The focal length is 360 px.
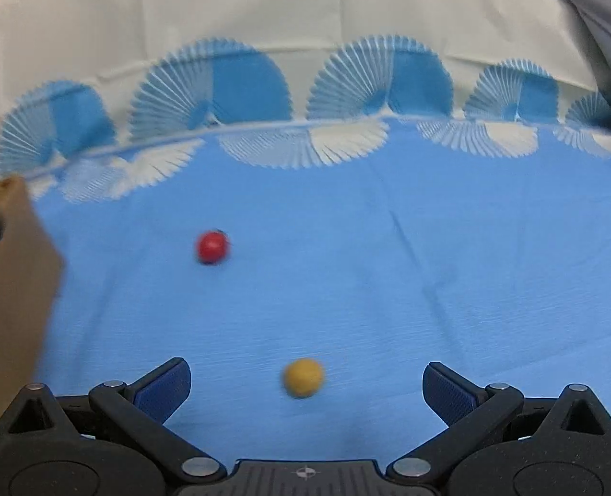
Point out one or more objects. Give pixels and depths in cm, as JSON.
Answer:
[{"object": "small yellow round fruit", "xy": [303, 378], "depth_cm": 22.0}, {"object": "blue cloth", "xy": [453, 268], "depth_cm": 30.9}]

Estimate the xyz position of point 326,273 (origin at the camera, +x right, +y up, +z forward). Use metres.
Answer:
(0.018, -0.023, 0.315)

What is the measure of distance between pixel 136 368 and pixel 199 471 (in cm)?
23.3

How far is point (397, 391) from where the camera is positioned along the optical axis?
223 millimetres

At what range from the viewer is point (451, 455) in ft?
0.186

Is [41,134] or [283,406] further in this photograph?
[41,134]

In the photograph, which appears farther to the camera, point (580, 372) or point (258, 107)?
point (258, 107)

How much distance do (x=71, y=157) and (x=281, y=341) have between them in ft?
1.738

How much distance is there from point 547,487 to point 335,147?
0.497 meters

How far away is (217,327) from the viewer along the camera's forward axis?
276 mm

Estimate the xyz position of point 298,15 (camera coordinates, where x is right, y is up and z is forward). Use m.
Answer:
(-0.012, 0.374, 0.488)

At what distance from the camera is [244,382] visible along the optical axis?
0.237 meters

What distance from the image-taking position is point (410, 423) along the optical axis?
0.668 ft

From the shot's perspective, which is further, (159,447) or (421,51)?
(421,51)

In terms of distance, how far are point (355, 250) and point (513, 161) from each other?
0.326 m

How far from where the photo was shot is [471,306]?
0.273 metres

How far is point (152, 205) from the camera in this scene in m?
0.424

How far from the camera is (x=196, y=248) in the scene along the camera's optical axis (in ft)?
1.100
